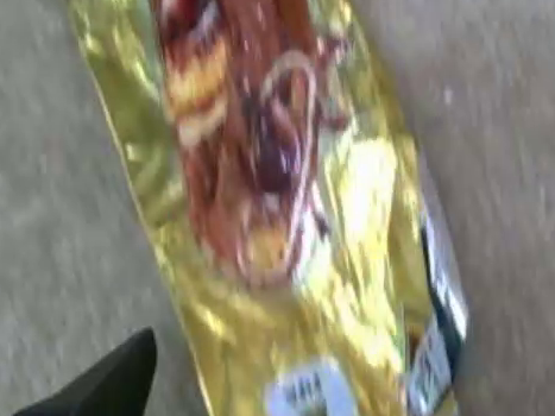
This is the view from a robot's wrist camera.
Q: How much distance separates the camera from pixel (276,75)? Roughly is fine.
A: approx. 0.15 m
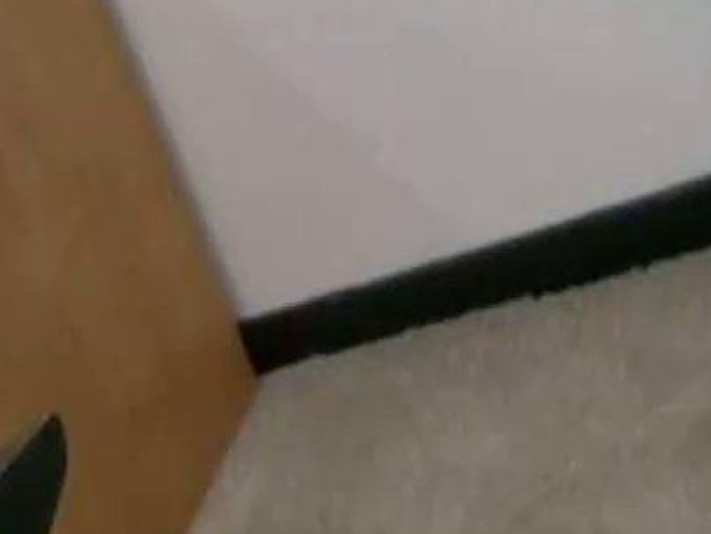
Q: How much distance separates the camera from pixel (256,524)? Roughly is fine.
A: approx. 0.76 m
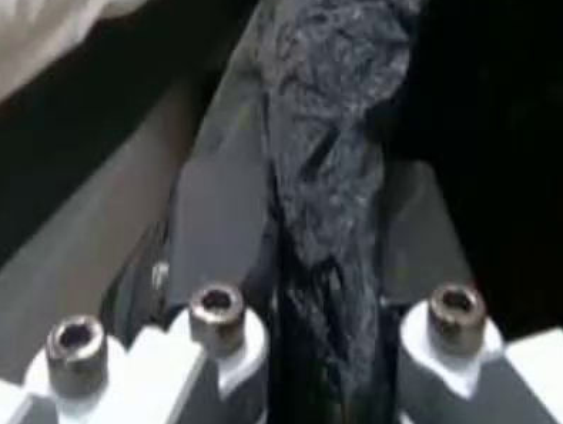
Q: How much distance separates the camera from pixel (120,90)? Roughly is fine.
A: approx. 0.80 m
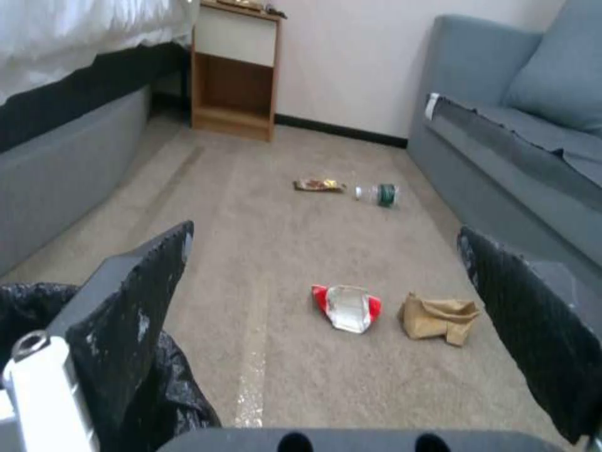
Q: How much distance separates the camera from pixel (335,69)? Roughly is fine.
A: approx. 1.73 m
